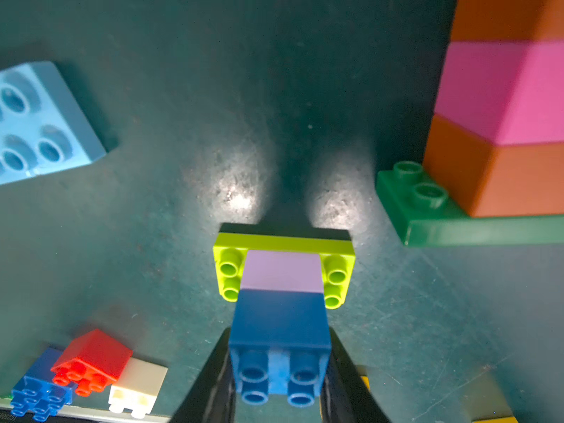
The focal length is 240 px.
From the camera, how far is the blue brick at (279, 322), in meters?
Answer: 0.07 meters
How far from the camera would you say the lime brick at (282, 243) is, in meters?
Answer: 0.11 meters
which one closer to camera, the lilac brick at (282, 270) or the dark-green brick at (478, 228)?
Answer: The dark-green brick
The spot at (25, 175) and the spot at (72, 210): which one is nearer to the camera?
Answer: The spot at (25, 175)
